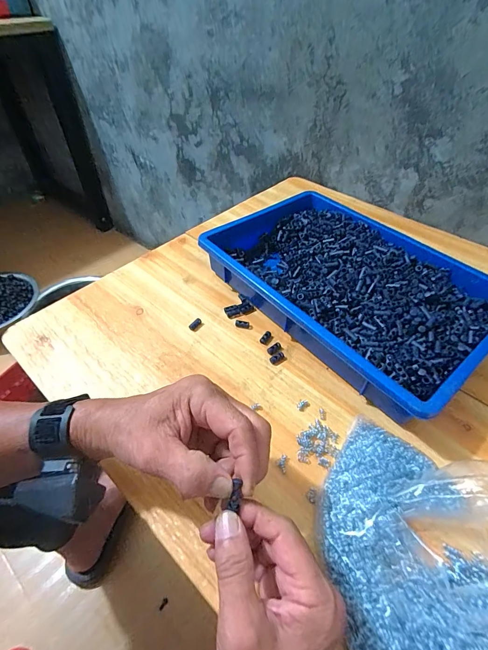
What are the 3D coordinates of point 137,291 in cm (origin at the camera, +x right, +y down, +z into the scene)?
(-15.9, -5.0, 50.1)

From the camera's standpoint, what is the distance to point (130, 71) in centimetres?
93.0

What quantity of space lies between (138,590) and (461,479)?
0.682 metres

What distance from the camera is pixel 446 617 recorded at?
0.786 ft

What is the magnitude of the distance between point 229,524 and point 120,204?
1.489 meters

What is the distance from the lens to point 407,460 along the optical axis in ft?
1.021

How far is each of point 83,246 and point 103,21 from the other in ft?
3.171

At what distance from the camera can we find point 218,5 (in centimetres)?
65.1

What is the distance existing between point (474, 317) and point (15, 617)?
0.953 metres

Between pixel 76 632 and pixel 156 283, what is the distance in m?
0.683

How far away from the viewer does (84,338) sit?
44.1 centimetres

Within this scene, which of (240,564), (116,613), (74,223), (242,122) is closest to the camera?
(240,564)

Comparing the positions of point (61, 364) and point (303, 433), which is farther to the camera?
point (61, 364)

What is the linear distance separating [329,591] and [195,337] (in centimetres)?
30.1

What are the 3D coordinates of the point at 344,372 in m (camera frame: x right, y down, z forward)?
(0.119, 0.056, 0.399)

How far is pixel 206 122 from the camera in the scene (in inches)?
33.86

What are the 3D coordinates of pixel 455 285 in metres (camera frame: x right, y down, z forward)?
(0.281, -0.052, 0.446)

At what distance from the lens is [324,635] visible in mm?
187

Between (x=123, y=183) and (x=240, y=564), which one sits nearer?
(x=240, y=564)

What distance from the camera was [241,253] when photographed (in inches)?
20.55

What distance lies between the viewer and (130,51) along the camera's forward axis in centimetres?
89.9

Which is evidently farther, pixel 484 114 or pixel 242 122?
pixel 242 122

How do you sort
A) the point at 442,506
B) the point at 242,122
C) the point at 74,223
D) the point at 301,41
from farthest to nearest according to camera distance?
the point at 74,223 > the point at 242,122 > the point at 301,41 > the point at 442,506
